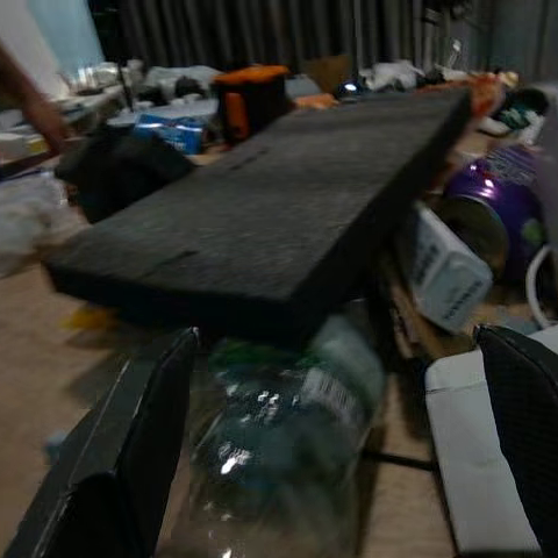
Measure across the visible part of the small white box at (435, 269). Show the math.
Physical size: about 3.0 cm
Endpoints: (413, 292), (462, 242)
Size in the image = sqrt((462 - 413)^2 + (292 - 242)^2) = 70 px
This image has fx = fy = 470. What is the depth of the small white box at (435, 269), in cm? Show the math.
Distance = focal length * physical size / size in the image = 470 * 3.0 / 70 = 20.1 cm
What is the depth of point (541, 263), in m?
0.23
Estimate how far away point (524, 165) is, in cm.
26.4
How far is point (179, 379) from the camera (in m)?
0.09
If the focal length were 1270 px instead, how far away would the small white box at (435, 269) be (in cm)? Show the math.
Distance = focal length * physical size / size in the image = 1270 * 3.0 / 70 = 54.4 cm
